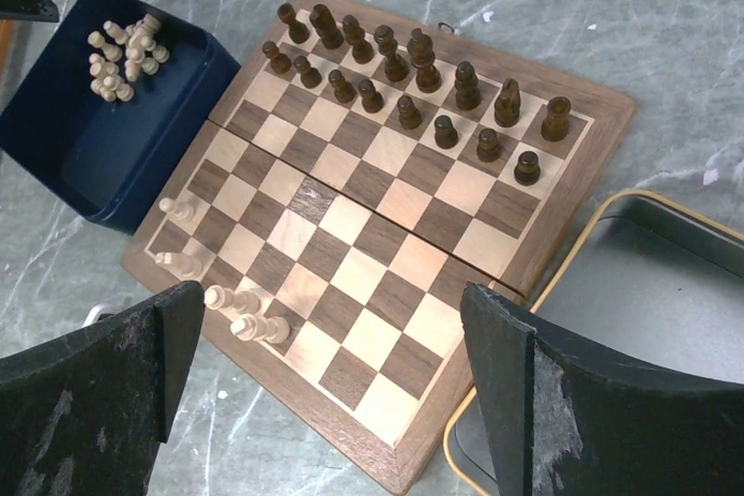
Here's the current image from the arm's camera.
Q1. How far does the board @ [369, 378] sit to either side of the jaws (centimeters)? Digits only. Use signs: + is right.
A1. +1.9

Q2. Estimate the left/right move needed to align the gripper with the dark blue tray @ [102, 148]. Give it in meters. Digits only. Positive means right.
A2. -0.242

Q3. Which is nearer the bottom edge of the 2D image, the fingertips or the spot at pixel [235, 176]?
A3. the fingertips

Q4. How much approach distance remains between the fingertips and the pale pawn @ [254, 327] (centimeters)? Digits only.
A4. 5.9

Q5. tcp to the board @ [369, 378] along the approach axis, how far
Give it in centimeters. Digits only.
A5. 4.1

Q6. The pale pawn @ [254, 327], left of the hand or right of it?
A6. left

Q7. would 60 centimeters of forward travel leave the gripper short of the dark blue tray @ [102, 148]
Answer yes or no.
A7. no

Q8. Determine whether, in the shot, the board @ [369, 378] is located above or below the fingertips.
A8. below

